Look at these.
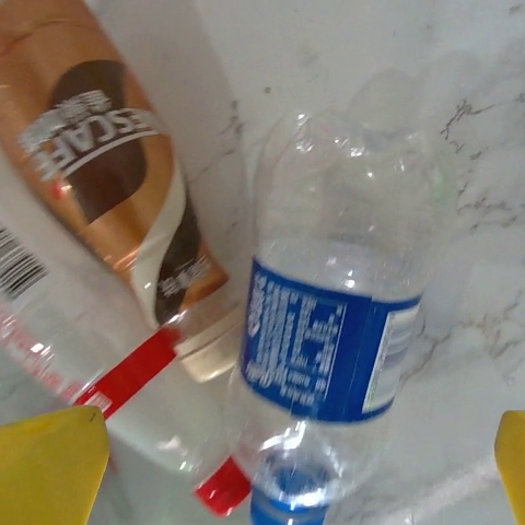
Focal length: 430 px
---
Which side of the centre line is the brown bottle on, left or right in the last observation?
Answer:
Left.
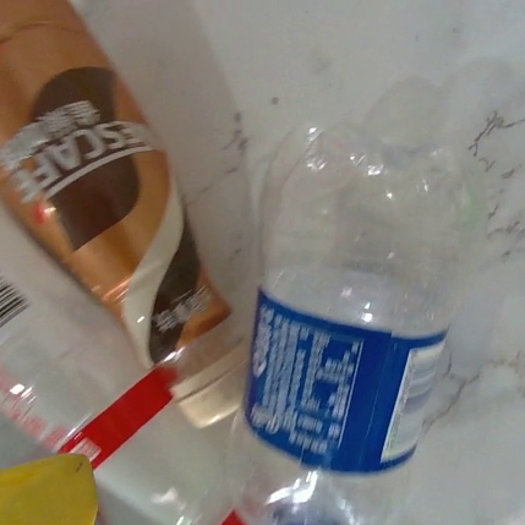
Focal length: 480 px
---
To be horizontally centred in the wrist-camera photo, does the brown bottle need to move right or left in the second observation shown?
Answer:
Right.
